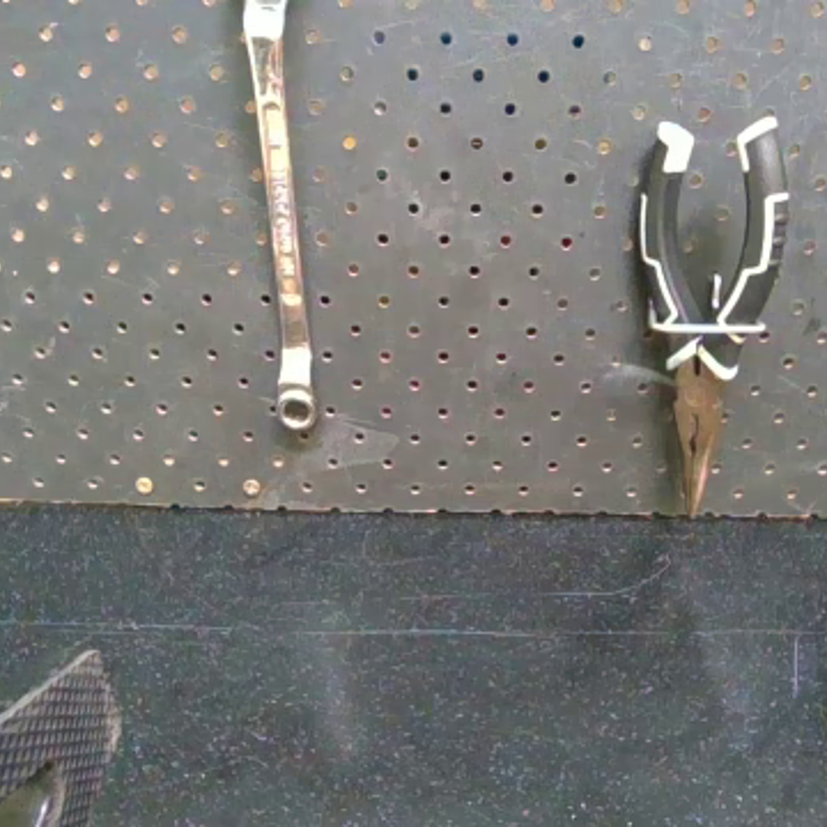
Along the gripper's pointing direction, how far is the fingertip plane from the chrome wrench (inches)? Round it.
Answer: 9
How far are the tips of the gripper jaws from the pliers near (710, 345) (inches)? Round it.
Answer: 9
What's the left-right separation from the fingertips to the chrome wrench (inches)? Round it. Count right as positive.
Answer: -3
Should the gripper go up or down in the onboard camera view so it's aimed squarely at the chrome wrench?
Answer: up
